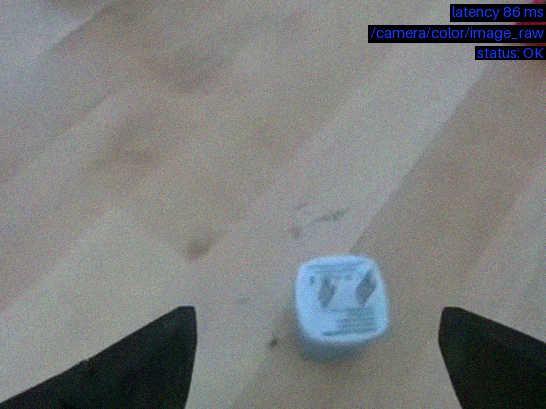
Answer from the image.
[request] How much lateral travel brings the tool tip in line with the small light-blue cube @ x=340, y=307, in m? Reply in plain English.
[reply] Estimate: 0.010 m to the right.
